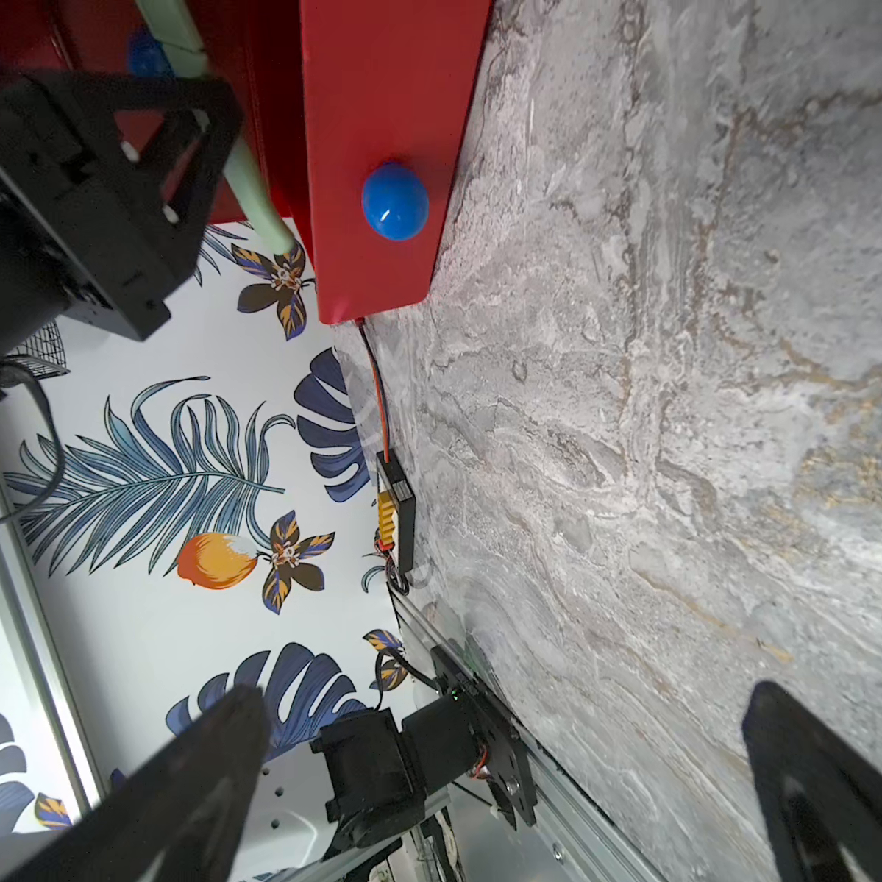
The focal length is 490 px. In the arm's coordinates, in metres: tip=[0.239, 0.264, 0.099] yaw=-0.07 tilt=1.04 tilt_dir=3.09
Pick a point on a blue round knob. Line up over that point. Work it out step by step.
Blue round knob: pixel (395, 194)
Going straight down, the gripper lands at: (800, 548)
Offset right in the image ≈ -0.160 m
Offset up in the image ≈ 0.076 m
Image right, in the arm's axes = (cos(yaw), sin(yaw)) = (cos(-0.07), sin(-0.07)) = (0.998, -0.070)
Image up, in the arm's axes = (-sin(yaw), cos(yaw)) = (0.070, 0.998)
Move = offset right * image right + offset up * image up = -0.160 * (0.998, -0.070) + 0.076 * (0.070, 0.998) = (-0.154, 0.087) m
Goal = tip + move = (0.239, 0.264) + (-0.154, 0.087) = (0.085, 0.351) m
Distance to move = sqrt((-0.154)^2 + 0.087^2) = 0.177 m
Lined up to begin with (within 0.02 m)? 0.177 >= 0.02, so no
